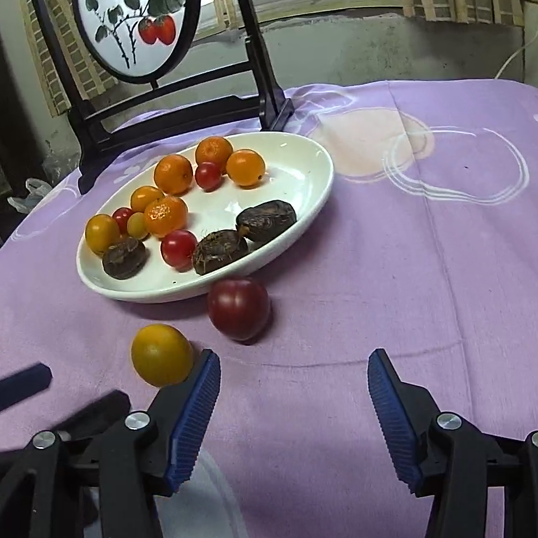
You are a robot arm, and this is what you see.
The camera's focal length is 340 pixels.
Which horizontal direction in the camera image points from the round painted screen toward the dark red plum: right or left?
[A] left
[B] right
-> B
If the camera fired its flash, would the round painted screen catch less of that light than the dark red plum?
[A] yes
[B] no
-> A
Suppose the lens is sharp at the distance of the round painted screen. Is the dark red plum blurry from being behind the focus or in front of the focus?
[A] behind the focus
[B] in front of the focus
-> B
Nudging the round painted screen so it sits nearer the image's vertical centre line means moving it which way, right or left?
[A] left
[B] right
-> B
